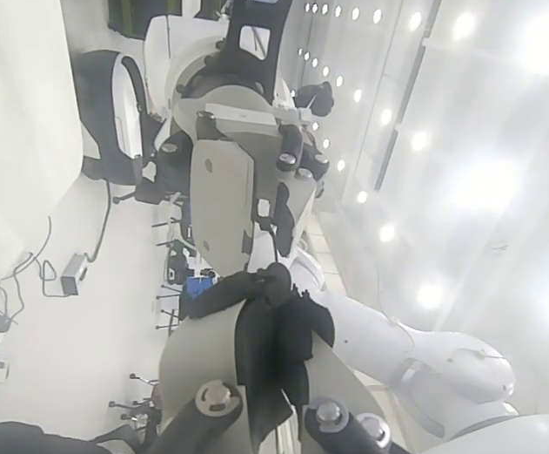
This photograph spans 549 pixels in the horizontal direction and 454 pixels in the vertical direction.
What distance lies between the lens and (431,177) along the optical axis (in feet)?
17.261

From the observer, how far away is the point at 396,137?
5893mm

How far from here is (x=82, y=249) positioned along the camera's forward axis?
2.429 m

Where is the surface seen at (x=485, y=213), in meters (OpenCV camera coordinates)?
(2.445, -0.084, 4.560)

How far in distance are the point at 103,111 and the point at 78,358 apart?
1.386 metres

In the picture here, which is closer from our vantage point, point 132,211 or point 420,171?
point 132,211

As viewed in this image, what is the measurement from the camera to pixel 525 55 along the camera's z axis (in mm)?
4518

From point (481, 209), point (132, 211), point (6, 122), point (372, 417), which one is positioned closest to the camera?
point (372, 417)

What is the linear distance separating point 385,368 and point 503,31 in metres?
5.371

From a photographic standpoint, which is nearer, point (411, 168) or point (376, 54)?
point (411, 168)

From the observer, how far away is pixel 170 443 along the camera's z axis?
2.90 inches

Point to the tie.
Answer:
(271, 370)

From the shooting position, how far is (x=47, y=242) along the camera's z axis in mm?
2004

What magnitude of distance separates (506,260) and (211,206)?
4.839 metres

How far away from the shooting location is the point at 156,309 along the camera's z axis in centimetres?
406.6

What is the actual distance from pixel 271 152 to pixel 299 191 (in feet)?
0.089

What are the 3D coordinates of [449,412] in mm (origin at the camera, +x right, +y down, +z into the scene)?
(226, 239, 452)

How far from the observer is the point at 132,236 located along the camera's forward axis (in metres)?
3.446
